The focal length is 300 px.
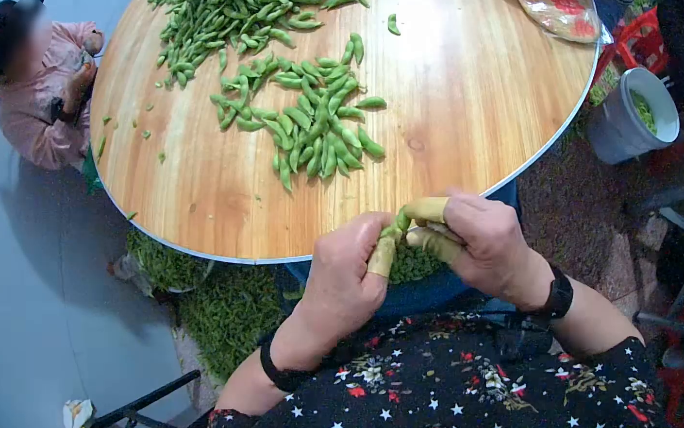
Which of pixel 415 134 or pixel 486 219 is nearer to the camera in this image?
pixel 486 219

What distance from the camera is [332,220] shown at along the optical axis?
32.6 cm

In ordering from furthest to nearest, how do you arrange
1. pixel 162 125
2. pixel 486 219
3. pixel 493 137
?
pixel 162 125 → pixel 493 137 → pixel 486 219

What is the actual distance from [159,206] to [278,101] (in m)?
0.236

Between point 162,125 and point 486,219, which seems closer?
point 486,219

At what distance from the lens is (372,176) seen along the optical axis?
0.324 m

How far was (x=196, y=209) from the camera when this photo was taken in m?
0.368

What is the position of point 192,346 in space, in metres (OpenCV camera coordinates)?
(-0.732, 0.626, 1.192)

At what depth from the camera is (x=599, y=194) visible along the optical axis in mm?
886

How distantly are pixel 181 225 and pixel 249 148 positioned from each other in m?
0.147

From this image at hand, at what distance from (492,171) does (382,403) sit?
261 millimetres

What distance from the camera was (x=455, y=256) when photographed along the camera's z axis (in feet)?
0.725

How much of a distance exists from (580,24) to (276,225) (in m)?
0.522

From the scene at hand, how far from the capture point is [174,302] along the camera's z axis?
41.47 inches

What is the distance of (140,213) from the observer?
1.297 ft

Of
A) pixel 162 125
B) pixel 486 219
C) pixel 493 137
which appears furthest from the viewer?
pixel 162 125

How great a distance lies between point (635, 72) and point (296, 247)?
1223 mm

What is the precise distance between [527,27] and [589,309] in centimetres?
39.1

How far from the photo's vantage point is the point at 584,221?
89.9 centimetres

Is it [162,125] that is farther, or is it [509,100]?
[162,125]

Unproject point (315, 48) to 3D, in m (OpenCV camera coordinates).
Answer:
(-0.042, -0.224, 0.360)

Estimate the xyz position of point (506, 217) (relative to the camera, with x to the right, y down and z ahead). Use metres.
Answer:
(0.120, 0.003, 0.194)

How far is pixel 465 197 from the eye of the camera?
0.684 feet
